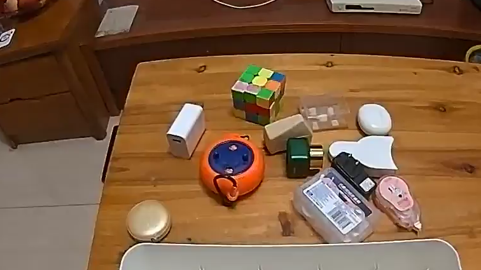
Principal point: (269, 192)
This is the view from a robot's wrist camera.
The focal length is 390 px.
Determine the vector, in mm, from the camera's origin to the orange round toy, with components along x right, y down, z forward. (-52, -32, 486)
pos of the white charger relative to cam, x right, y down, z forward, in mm (-118, -83, 510)
